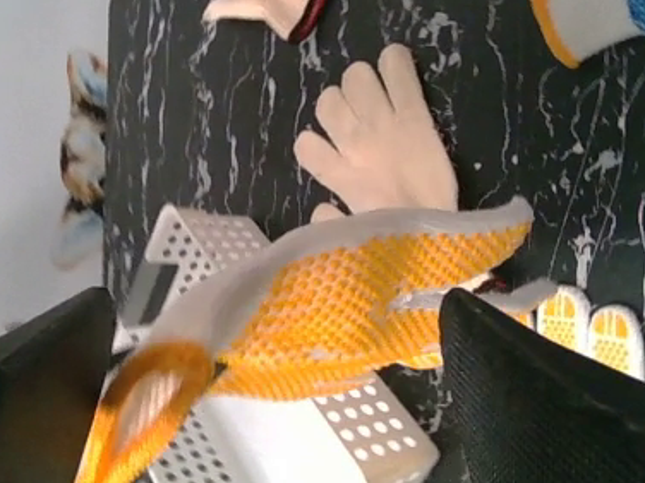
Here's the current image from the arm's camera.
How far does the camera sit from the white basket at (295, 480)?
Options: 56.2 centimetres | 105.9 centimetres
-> 56.2 centimetres
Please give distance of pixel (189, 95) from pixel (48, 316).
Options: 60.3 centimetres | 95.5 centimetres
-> 60.3 centimetres
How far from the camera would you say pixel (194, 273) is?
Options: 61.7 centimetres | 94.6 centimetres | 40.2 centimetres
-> 61.7 centimetres
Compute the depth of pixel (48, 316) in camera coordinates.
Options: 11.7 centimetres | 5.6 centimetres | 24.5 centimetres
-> 11.7 centimetres
